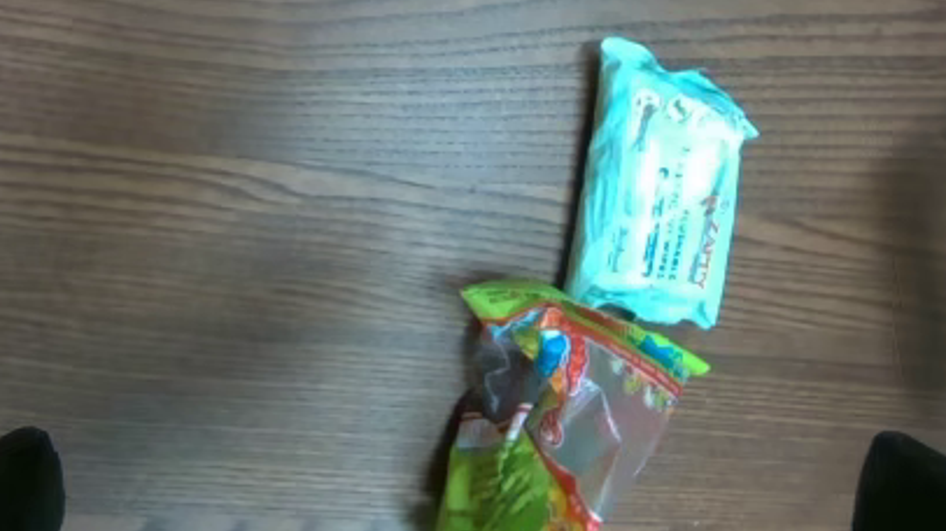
The span of the packet at (648, 255) from edge to edge is 2.7 inches.
From the look of it, the packet at (648, 255) is 13.4 inches from the camera.
The physical length of the packet at (648, 255) comes to roughly 4.5 inches.
